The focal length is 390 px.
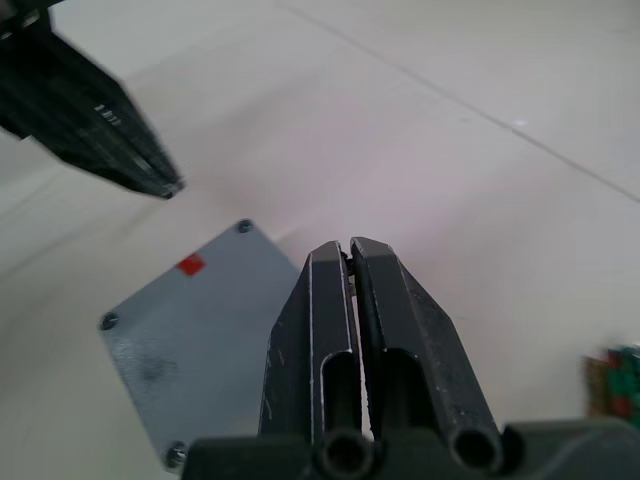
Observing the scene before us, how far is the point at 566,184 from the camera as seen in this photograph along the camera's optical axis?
0.229 meters

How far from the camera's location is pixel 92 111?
0.126 meters

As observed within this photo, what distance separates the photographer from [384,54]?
13.25 inches

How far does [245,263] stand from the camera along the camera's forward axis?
15.2cm

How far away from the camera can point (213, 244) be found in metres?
0.158

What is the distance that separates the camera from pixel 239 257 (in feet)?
0.506

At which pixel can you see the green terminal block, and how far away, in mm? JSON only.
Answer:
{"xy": [616, 376], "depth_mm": 161}

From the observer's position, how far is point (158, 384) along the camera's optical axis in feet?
0.422

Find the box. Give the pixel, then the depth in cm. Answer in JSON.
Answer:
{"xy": [189, 331], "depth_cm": 13.8}

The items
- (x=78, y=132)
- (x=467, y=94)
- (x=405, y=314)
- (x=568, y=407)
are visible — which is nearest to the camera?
(x=405, y=314)

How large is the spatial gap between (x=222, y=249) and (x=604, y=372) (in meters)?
0.168

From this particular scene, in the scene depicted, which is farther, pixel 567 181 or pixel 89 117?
pixel 567 181

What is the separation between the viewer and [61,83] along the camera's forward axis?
0.126m

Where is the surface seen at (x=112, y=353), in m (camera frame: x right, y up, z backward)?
(-0.073, -0.042, -0.136)

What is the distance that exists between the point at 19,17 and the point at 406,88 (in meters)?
0.245

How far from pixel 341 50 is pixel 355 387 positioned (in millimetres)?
346

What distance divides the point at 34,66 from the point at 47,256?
16.1 centimetres

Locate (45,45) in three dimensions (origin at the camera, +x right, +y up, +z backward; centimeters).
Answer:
(-9.1, 6.3, -12.9)

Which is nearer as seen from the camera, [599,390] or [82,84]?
[82,84]
